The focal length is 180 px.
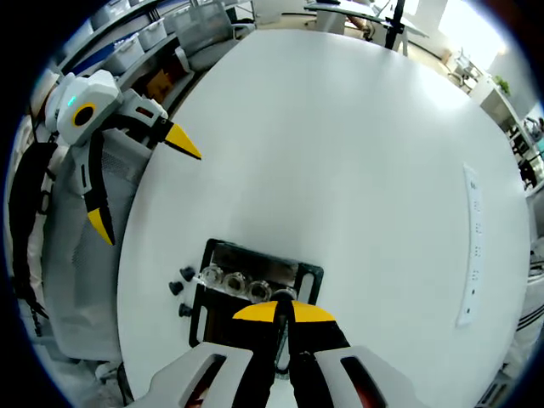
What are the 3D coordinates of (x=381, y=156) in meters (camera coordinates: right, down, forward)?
(0.142, -0.083, 0.218)

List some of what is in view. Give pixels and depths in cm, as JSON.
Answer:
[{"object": "vials", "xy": [234, 280], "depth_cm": 14.7}]

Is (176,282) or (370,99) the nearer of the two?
(176,282)

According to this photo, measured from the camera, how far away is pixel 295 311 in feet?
0.293

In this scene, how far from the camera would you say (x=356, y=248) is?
0.634ft

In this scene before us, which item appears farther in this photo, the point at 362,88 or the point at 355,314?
the point at 362,88

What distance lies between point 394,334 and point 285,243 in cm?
19.3

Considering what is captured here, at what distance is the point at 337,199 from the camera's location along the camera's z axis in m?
0.208

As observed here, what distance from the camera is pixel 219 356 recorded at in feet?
0.167

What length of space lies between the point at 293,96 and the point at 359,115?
0.368 ft

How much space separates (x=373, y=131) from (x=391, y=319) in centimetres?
26.7

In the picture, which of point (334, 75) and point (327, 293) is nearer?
point (327, 293)

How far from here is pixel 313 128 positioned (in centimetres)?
23.5

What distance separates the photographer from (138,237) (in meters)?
0.216

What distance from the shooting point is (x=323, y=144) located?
0.228m

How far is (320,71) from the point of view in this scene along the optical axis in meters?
0.272

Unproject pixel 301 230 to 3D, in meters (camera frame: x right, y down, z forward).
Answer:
(0.023, 0.017, 0.203)

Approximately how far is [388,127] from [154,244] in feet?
1.322
